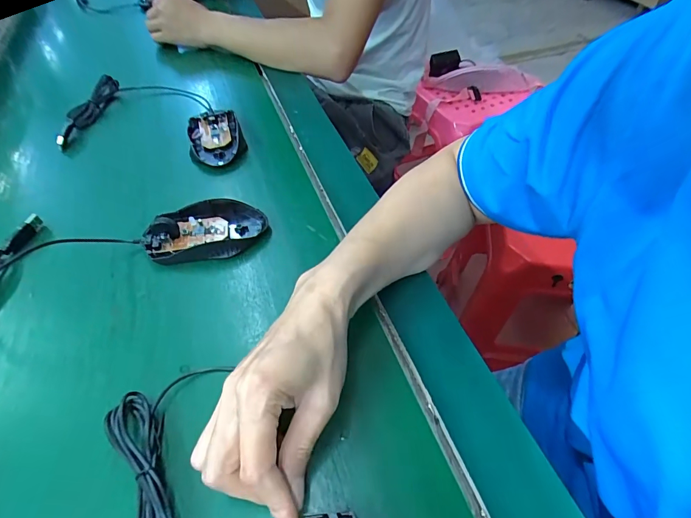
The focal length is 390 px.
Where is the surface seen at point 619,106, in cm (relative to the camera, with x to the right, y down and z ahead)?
(14.5, -8.1, 20.4)

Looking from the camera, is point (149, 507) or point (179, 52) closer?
point (149, 507)

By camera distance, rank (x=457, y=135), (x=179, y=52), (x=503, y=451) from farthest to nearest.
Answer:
1. (x=457, y=135)
2. (x=179, y=52)
3. (x=503, y=451)

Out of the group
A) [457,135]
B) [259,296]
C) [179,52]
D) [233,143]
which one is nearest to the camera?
[259,296]

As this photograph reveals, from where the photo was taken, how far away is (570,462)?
32.5cm

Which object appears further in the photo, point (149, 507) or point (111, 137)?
point (111, 137)

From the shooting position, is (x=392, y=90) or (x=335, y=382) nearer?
(x=335, y=382)

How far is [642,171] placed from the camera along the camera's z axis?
0.646 feet

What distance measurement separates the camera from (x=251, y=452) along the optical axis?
0.201 meters

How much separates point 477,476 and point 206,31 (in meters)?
0.725

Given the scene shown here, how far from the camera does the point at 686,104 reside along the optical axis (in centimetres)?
17.4

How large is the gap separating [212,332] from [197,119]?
1.036 feet

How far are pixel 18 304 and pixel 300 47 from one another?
21.48 inches

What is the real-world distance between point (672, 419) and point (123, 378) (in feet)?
1.132

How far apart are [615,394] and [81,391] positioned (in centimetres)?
36.1

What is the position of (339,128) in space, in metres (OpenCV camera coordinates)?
(-0.012, -0.275, 0.813)

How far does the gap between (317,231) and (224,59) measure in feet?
1.398

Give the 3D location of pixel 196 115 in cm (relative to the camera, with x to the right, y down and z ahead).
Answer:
(-20.1, -19.4, 52.0)

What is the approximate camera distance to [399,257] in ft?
1.002

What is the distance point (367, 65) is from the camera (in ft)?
2.503

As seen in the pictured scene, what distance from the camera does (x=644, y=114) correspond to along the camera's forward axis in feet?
0.636

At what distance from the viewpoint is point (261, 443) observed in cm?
20.3

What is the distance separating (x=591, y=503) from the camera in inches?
11.62
